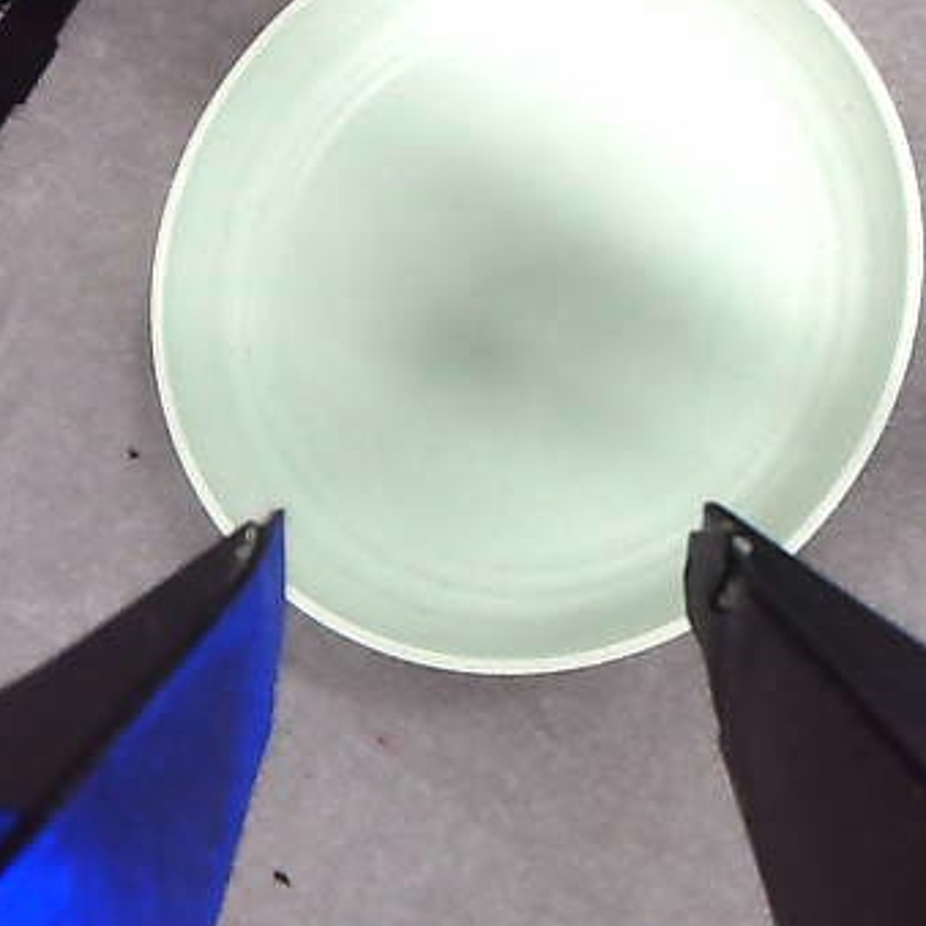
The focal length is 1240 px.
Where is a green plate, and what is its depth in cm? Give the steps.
Location: (539, 249)
Endpoints: (211, 515), (859, 44)
Apparent size = sqrt((859 - 211)^2 + (515 - 44)^2) = 801 px
True size: about 20.1 cm
Depth = focal length * true size / apparent size = 1240 * 20.1 / 801 = 31.1 cm
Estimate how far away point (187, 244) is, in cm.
34.5
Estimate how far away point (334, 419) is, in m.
0.342
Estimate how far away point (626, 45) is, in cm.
33.6
